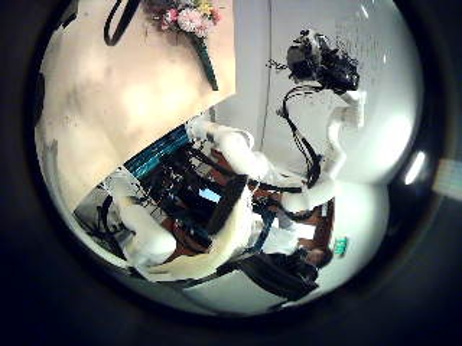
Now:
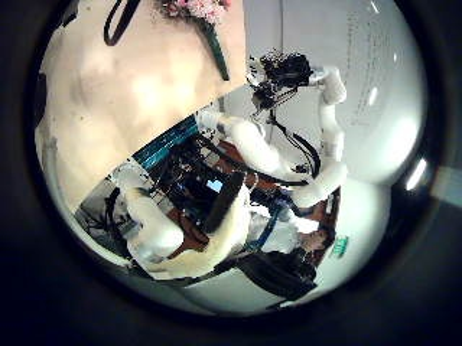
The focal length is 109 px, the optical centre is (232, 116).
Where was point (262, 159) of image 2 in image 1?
[250, 169]
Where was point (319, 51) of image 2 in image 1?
hidden
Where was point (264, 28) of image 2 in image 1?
[253, 39]
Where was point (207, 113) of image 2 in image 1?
[196, 123]
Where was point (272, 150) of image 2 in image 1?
[260, 160]
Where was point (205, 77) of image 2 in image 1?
[195, 88]
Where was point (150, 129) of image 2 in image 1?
[142, 138]
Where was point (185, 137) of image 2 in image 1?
[175, 147]
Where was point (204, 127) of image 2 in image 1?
[194, 137]
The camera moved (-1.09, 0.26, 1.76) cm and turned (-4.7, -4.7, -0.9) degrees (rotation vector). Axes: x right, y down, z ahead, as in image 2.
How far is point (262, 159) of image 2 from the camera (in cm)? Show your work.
Match in image 1: (250, 169)
Lens distortion: small
Without the rotation = (250, 169) rotated by (4.7, 4.7, 0.9) degrees = (258, 159)
Parallax in x = 258 - 262 = -4 px, too small to triangulate
Estimated depth ~ 30.3 cm
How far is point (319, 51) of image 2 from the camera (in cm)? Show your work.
Match in image 1: hidden, so can't triangulate
Estimated depth ~ 68.2 cm
